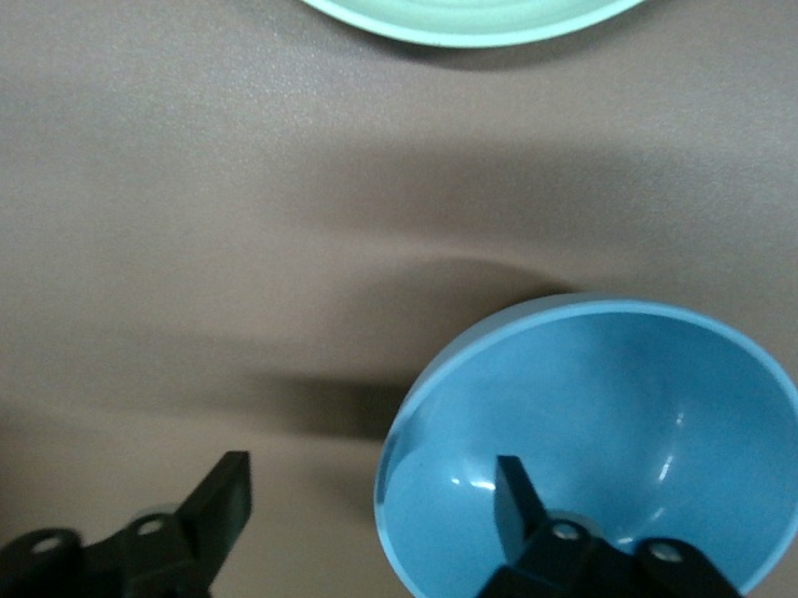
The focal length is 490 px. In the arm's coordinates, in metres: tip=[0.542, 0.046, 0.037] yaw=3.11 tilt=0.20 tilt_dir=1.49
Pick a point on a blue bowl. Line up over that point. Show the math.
Blue bowl: at (646, 417)
Going straight down, the gripper lands at: (372, 486)
Gap right in the picture ≈ 0.105 m
Gap up in the picture ≈ 0.009 m
Picture right, in the arm's axes = (cos(yaw), sin(yaw)) = (cos(3.11), sin(3.11)) = (-1.000, 0.032)
Picture up, in the arm's axes = (-sin(yaw), cos(yaw)) = (-0.032, -1.000)
Move = gap right * picture right + gap up * picture up = 0.105 * (-1.000, 0.032) + 0.009 * (-0.032, -1.000) = (-0.105, -0.006) m
New position = tip + move = (0.542, 0.046) + (-0.105, -0.006) = (0.437, 0.040) m
Length of the move = sqrt((-0.105)^2 + (-0.006)^2) = 0.105 m
Lined up before the move (within 0.02 m)? 0.105 >= 0.02, so no
